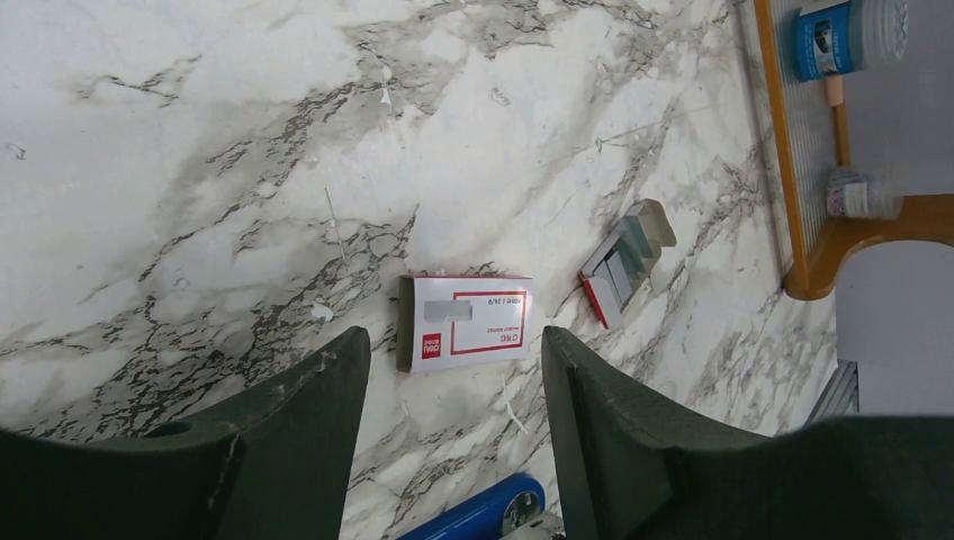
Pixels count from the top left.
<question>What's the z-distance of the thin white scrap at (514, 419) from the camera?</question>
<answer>Around 0.251 m</answer>
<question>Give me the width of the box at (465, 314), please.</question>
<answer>Around 0.038 m</answer>
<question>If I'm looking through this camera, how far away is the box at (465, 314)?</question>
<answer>Around 0.210 m</answer>
